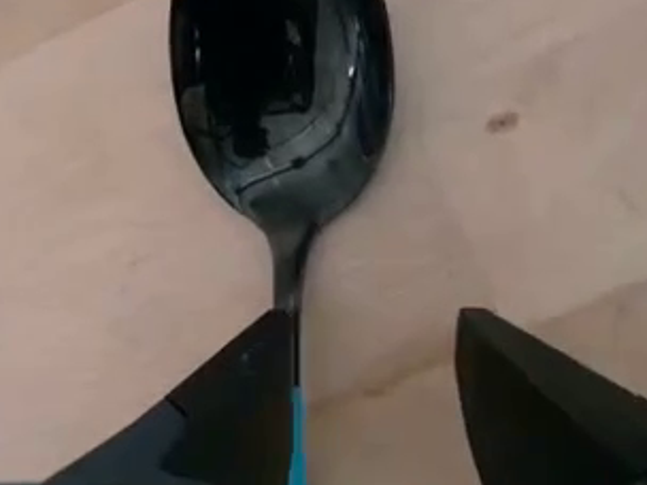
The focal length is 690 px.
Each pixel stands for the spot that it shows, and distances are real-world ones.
The distance separating pixel column 375, row 245 and pixel column 545, row 160 is roughly 3.6 centimeters.
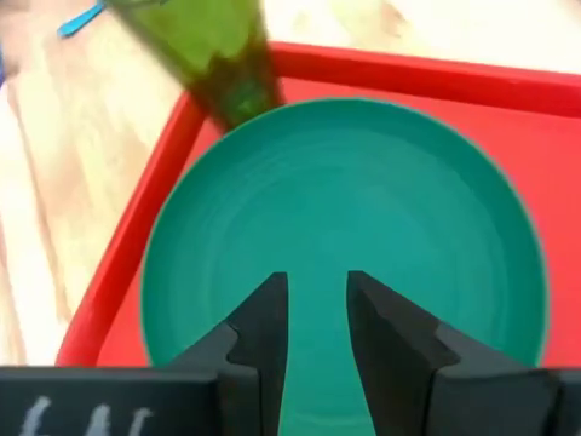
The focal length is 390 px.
The distance separating pixel column 236, row 205 and pixel column 114, row 154 is roughly 14.7 centimeters.
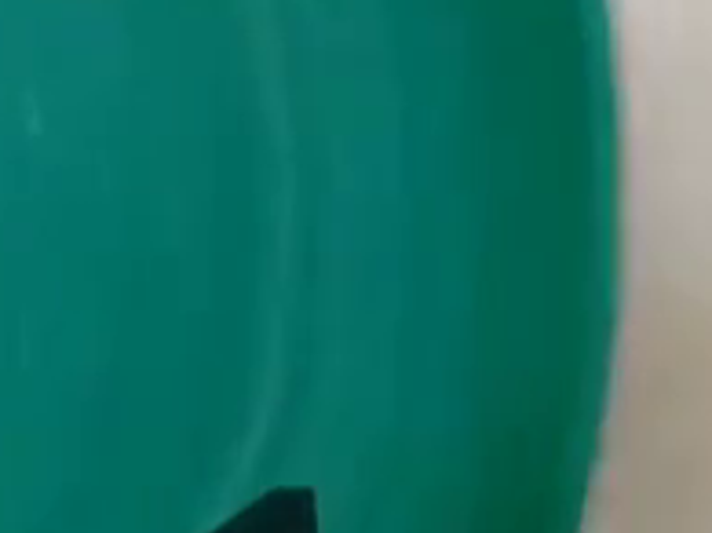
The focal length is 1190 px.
The distance separating pixel column 571, row 366 and pixel column 147, row 144 is roughly 5.5 centimeters.
